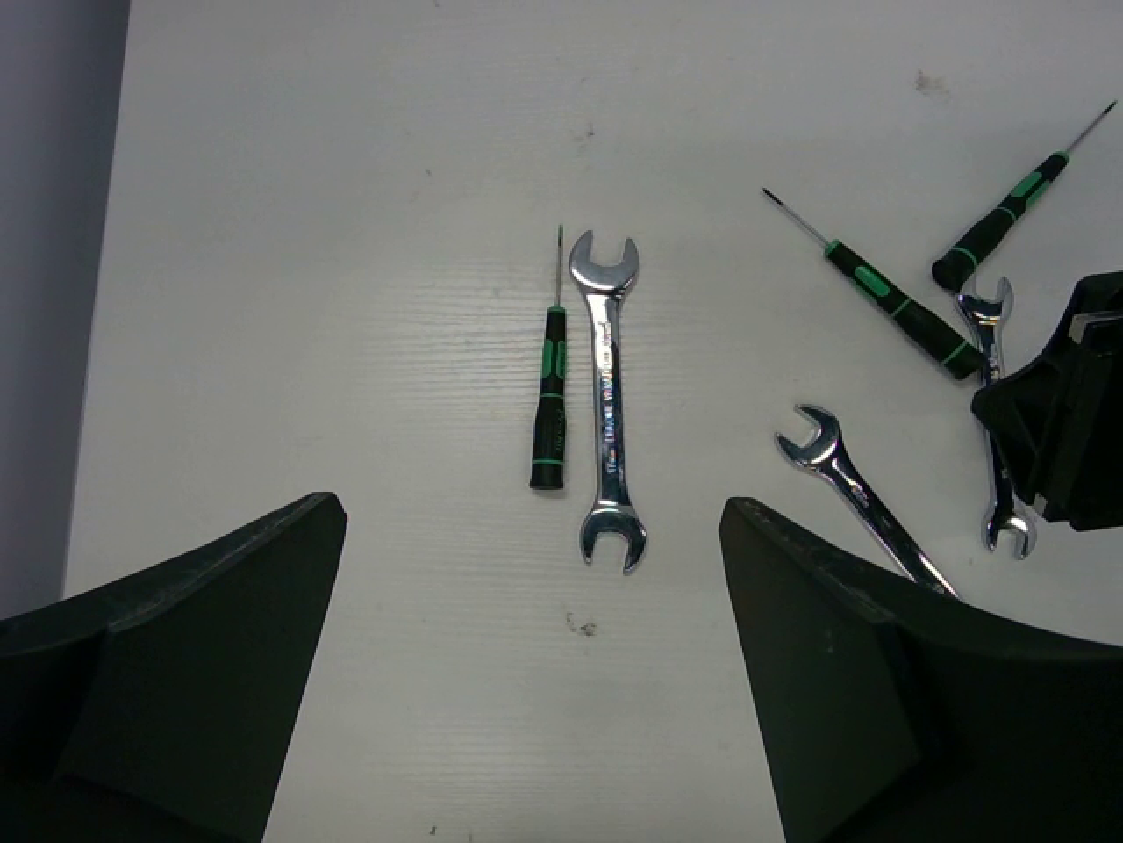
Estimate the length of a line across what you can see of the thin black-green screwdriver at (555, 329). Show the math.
Physical size ≈ 14.6 cm
Opposite edges: (546, 489), (562, 226)
Size in pixels = √((562 - 546)² + (489 - 226)²) = 263 px
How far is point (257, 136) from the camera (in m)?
0.401
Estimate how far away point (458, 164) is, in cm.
38.9
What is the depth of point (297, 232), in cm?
38.9
